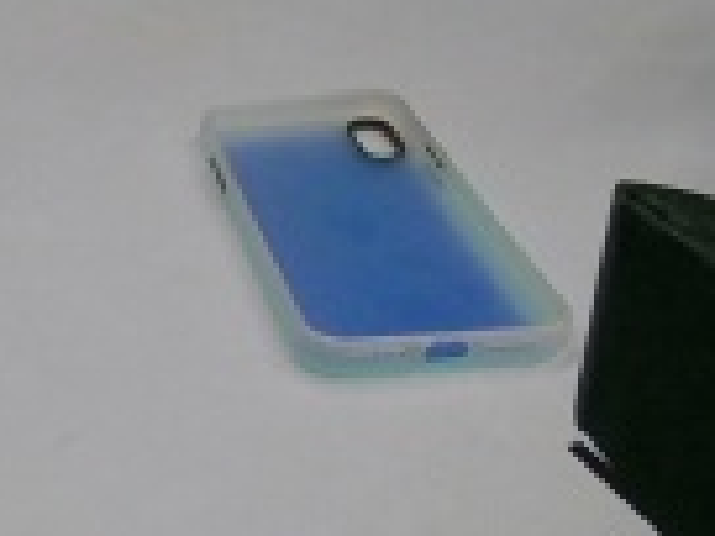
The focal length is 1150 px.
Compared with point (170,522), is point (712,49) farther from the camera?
Yep
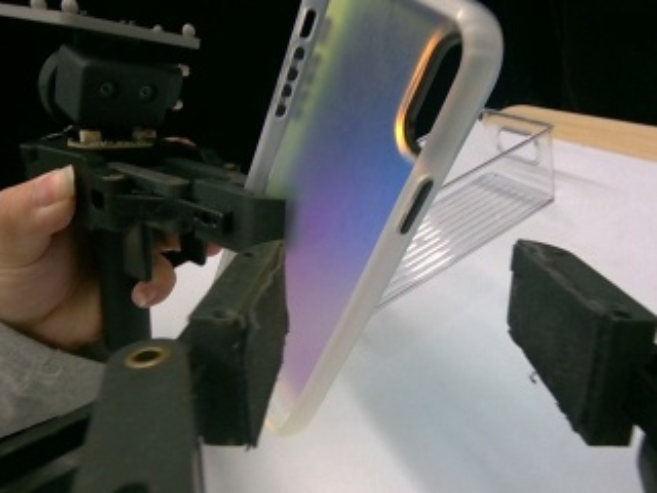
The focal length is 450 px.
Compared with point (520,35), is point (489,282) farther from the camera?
Nope
